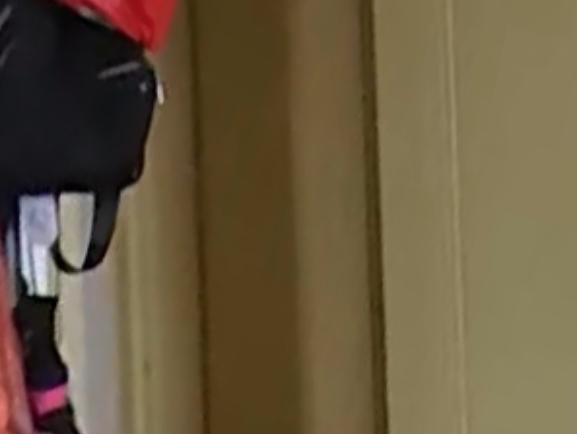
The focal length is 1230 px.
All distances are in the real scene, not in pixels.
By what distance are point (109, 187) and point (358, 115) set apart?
1015 mm

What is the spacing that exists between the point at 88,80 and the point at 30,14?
0.098 meters

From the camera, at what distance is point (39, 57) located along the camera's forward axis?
4.482 ft

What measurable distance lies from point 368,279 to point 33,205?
45.81 inches

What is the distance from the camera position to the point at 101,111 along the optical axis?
55.54 inches

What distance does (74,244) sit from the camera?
1.802 metres

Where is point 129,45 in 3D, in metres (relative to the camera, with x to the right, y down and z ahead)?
(-0.173, -0.186, 1.353)

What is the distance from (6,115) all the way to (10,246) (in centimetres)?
19.3

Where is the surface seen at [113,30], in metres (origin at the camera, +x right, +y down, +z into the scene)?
(-0.189, -0.203, 1.350)

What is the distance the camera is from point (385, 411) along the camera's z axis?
8.371 ft

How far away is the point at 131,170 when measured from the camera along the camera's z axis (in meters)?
1.511

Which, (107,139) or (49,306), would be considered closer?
(107,139)

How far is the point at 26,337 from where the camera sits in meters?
1.543

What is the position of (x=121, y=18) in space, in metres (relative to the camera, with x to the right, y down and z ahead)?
(-0.182, -0.217, 1.360)

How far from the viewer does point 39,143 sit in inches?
56.02

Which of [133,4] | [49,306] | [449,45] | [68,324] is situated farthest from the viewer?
[449,45]

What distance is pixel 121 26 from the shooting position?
1.357m

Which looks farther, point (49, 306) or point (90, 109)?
point (49, 306)

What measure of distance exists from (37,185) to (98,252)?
0.177 meters

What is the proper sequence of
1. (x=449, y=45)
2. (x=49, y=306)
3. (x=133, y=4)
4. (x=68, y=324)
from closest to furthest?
(x=133, y=4), (x=49, y=306), (x=68, y=324), (x=449, y=45)

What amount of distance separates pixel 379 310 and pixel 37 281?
1091 mm

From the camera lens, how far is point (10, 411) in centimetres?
151.7

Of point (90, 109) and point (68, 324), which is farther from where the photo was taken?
point (68, 324)
